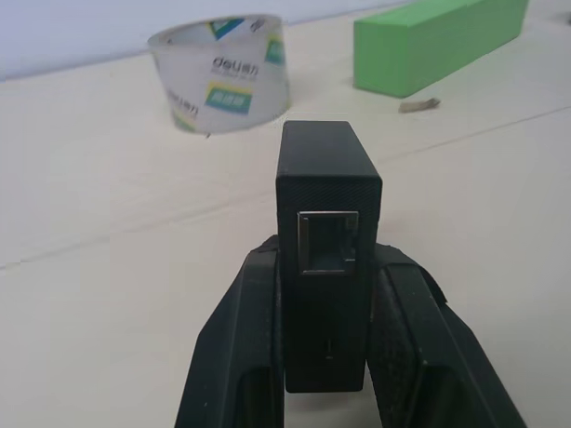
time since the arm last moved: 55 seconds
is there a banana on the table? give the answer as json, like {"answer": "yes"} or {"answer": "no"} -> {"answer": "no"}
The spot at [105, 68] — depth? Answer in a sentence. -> Relative to the camera, the spot at [105, 68] sits at a depth of 46.0 centimetres.
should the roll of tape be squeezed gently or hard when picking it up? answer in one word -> gently
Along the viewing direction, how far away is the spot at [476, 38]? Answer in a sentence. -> The range from the camera to the spot at [476, 38] is 31.5 centimetres.
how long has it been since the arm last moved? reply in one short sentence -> it's been 55 seconds since the arm last moved.
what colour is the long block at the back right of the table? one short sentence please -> the long block is green.
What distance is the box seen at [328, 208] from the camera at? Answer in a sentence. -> The z-distance from the camera to the box seen at [328, 208] is 7.2 centimetres.
